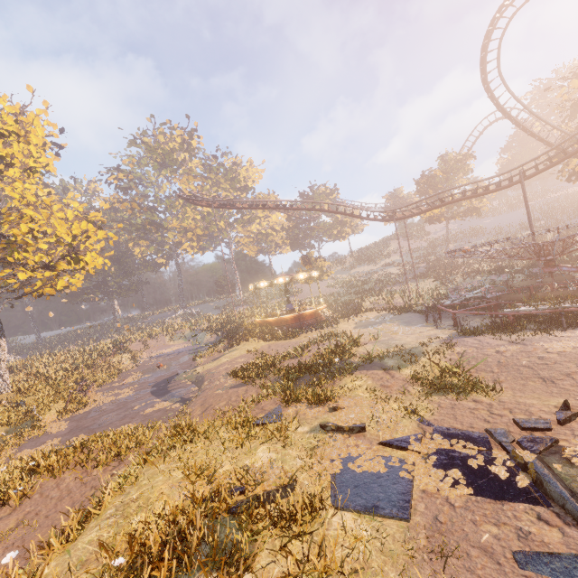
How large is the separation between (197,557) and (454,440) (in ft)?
17.9

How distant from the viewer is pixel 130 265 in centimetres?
5744

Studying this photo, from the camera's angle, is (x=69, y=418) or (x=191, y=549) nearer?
(x=191, y=549)

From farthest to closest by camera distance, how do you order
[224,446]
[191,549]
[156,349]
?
[156,349], [224,446], [191,549]

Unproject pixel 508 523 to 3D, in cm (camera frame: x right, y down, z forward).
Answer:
(327, 348, 430)

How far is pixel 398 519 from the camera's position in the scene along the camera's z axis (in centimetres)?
473

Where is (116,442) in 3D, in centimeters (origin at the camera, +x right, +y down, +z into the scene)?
(-578, 517, 970)

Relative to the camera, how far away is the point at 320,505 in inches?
213

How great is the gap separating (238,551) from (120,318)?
8029cm

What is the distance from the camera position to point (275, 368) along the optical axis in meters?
14.2

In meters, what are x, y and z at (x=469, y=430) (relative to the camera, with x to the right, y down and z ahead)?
(4.21, 3.30, 6.75)

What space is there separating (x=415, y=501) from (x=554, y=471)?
2496 mm

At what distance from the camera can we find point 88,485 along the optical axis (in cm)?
753

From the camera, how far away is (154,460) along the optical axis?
7.16m

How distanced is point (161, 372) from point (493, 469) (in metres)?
22.1

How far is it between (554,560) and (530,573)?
347 mm

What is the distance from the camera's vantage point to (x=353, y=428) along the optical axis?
736 centimetres

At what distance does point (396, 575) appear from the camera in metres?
3.89

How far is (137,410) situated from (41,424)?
17.8 feet

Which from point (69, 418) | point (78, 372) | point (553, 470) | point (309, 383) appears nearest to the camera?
point (553, 470)

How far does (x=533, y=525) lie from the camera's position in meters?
4.20

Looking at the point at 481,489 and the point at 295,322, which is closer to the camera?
the point at 481,489
